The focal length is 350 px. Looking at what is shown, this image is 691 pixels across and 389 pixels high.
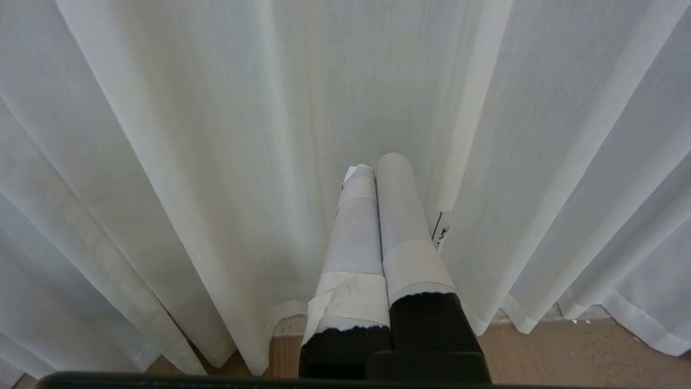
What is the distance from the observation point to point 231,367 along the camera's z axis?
30.66 inches

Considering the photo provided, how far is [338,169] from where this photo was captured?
53.7cm

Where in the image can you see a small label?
[442, 229]

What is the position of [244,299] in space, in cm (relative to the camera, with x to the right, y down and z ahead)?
(-18.7, 19.0, 63.5)

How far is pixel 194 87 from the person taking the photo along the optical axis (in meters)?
0.39

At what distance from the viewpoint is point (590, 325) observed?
2.785 ft

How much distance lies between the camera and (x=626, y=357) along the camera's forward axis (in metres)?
0.80

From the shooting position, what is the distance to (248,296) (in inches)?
25.59

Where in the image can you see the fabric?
(216,135)

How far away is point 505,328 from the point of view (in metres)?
0.85

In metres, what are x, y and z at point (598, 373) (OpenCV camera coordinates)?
(0.571, 0.403, 0.781)

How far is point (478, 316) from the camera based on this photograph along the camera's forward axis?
0.81 meters
